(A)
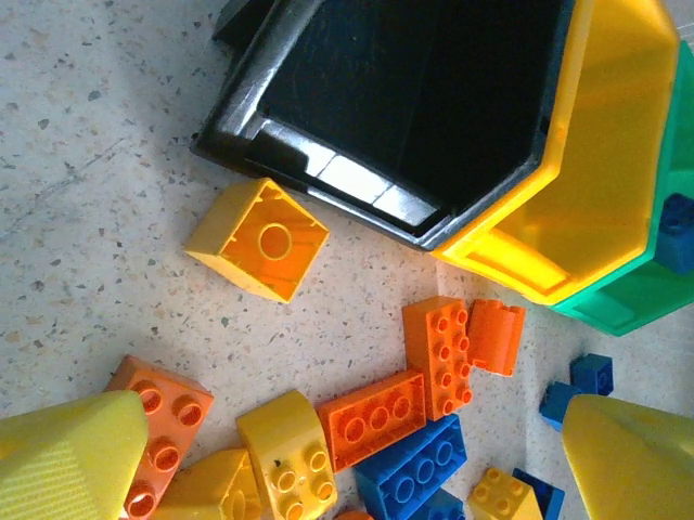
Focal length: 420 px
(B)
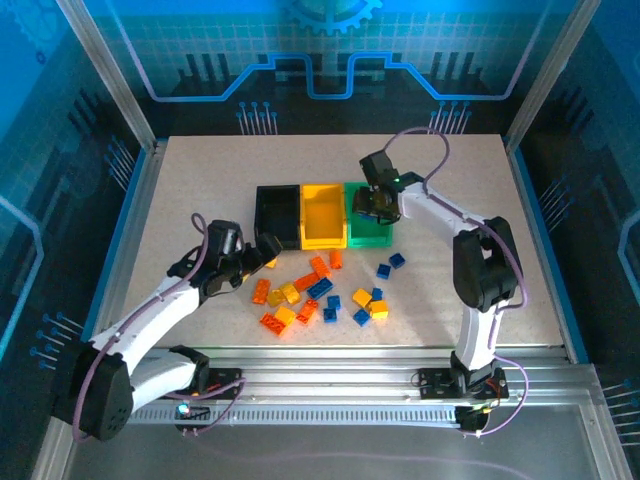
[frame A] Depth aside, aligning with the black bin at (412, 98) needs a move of 0.031m to the right and 0.047m up.
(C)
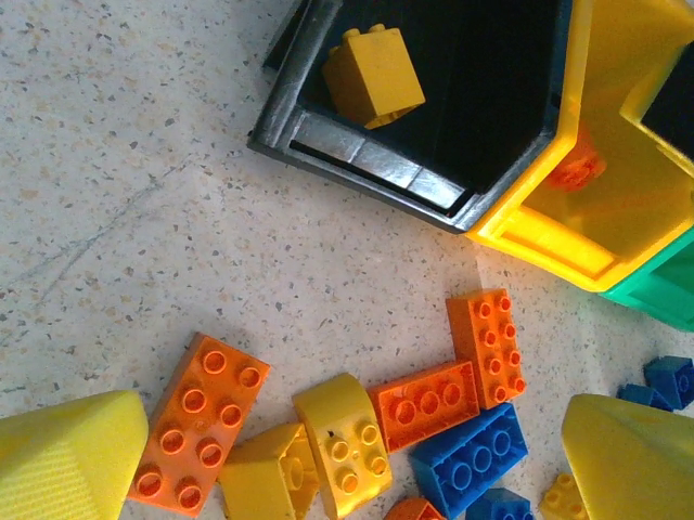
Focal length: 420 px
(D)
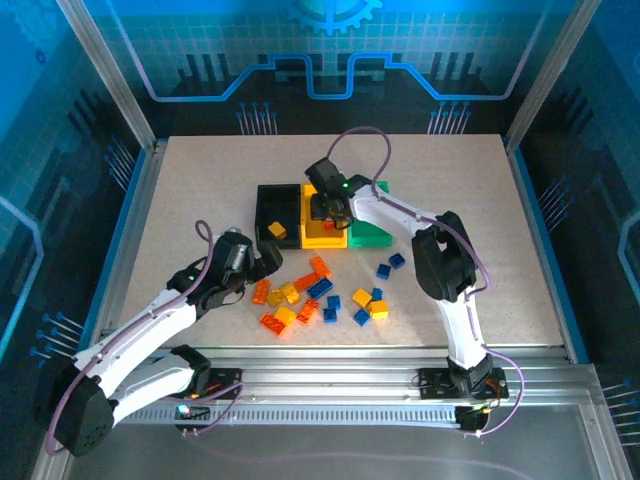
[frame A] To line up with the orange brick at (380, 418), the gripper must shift right.
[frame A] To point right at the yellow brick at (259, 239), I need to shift 0.032m to the left and 0.013m up.
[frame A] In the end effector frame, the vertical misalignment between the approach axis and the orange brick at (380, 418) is 0.104m down.
